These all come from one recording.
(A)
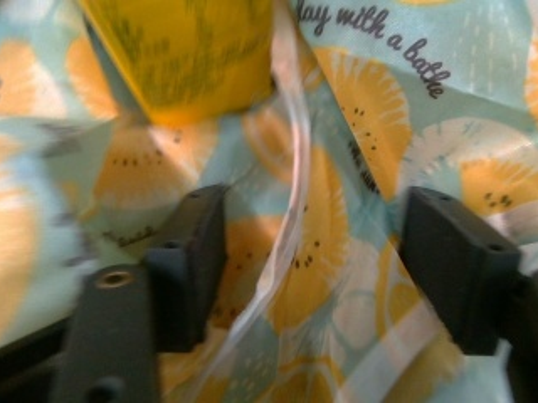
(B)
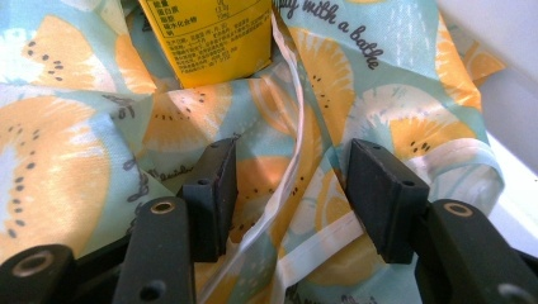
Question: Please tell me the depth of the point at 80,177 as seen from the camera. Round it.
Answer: 0.08 m.

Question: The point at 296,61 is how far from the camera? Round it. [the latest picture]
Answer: 0.11 m.

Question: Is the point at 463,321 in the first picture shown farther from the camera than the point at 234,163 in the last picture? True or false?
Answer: False.

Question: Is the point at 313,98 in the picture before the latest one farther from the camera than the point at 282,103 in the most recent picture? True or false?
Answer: False.

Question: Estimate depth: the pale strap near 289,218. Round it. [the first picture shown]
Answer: 0.09 m.

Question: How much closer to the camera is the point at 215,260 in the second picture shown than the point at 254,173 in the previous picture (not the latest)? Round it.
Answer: 0.02 m.

